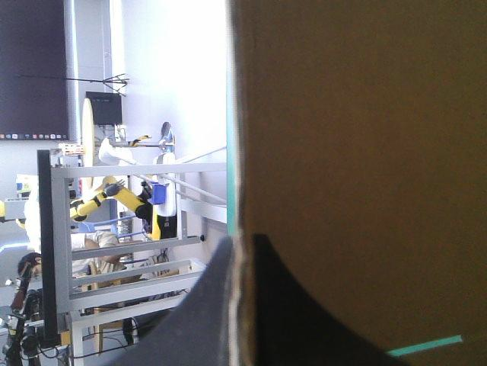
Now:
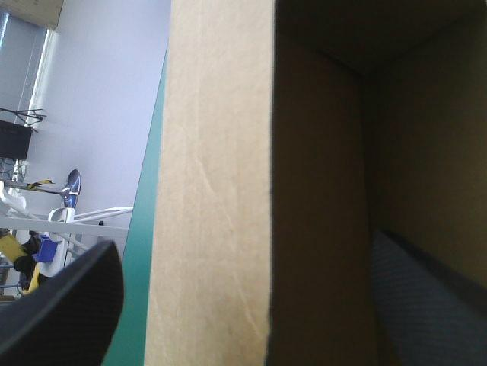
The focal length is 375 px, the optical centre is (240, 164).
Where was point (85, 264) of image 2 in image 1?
on the gripper
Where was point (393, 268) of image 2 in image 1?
on the gripper
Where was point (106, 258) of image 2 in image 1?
on the gripper
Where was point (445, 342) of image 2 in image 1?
on the gripper
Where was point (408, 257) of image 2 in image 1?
on the gripper
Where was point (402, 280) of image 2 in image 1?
on the gripper
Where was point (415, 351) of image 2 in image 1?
on the gripper
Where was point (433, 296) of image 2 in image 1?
on the gripper
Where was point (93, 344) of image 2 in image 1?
on the gripper
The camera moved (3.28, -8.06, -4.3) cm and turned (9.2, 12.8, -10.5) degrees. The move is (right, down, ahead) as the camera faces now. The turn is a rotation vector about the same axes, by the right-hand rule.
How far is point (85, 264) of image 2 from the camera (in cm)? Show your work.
Same point in image 1: it moves with the camera, so can't triangulate
Depth by eye ~ 9.8 cm
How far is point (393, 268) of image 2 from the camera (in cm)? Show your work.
Same point in image 1: it moves with the camera, so can't triangulate
Depth by eye ~ 10.2 cm
